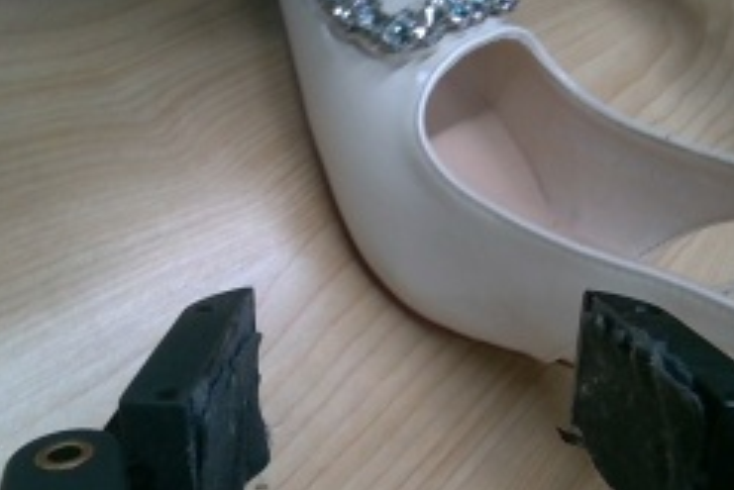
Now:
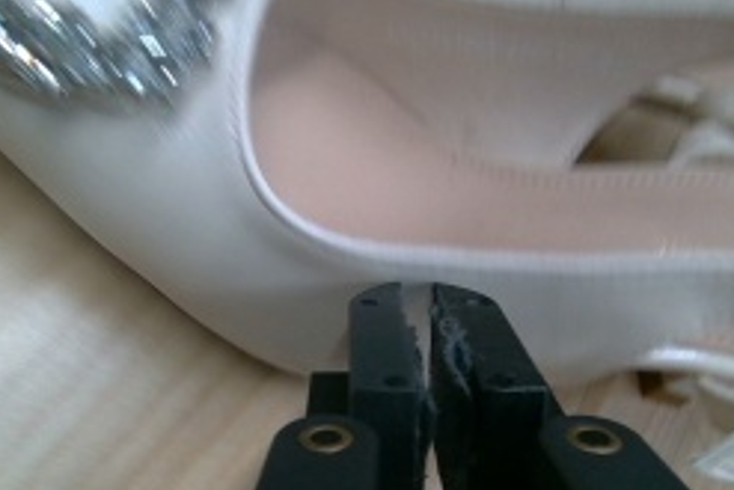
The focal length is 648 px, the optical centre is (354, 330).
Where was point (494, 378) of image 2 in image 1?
on the gripper
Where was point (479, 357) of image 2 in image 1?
on the gripper
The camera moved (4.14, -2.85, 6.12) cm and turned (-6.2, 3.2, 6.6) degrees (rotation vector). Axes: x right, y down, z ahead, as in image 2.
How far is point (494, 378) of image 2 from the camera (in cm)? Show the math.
In image 1: it moves with the camera, so can't triangulate
Estimated depth ≈ 7.5 cm
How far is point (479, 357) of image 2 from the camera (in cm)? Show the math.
In image 1: it moves with the camera, so can't triangulate
Estimated depth ≈ 7.8 cm
